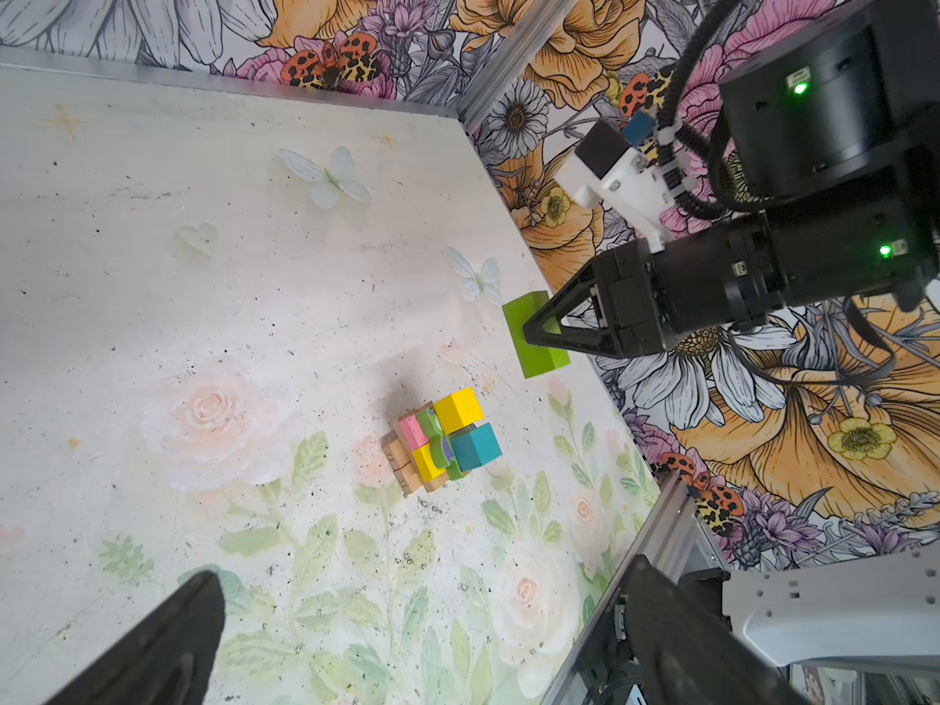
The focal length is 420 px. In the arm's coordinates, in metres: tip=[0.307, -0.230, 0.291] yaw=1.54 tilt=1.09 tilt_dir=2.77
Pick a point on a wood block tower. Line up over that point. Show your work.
Wood block tower: at (445, 438)
Where the gripper would land: (210, 611)
Offset right in the image ≈ 0.161 m
Offset up in the image ≈ 0.130 m
Image right, in the arm's axes = (cos(yaw), sin(yaw)) = (cos(1.54), sin(1.54)) = (0.031, 1.000)
Image up, in the arm's axes = (-sin(yaw), cos(yaw)) = (-1.000, 0.031)
Move = offset right × image right + offset up × image up = 0.161 × (0.031, 1.000) + 0.130 × (-1.000, 0.031) = (-0.125, 0.165) m
Target = tip + move = (0.307, -0.230) + (-0.125, 0.165) = (0.182, -0.065) m
Length of the move = √((-0.125)² + 0.165²) = 0.207 m
Lined up before the move (within 0.02 m)? 0.207 ≥ 0.02, so no
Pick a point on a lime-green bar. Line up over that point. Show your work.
Lime-green bar: at (539, 363)
Where the gripper would land: (210, 611)
Offset right in the image ≈ 0.180 m
Offset up in the image ≈ 0.162 m
Image right, in the arm's axes = (cos(yaw), sin(yaw)) = (cos(1.54), sin(1.54)) = (0.031, 1.000)
Image up, in the arm's axes = (-sin(yaw), cos(yaw)) = (-1.000, 0.031)
Move = offset right × image right + offset up × image up = 0.180 × (0.031, 1.000) + 0.162 × (-1.000, 0.031) = (-0.156, 0.185) m
Target = tip + move = (0.307, -0.230) + (-0.156, 0.185) = (0.151, -0.045) m
Length of the move = √((-0.156)² + 0.185²) = 0.242 m
Lined up before the move (within 0.02 m)? 0.242 ≥ 0.02, so no
